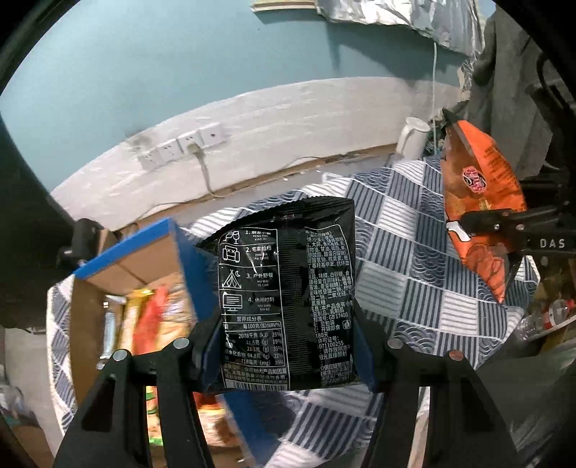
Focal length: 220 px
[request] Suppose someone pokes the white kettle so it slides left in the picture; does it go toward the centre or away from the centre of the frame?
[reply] toward the centre
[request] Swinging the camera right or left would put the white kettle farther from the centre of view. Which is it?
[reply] left
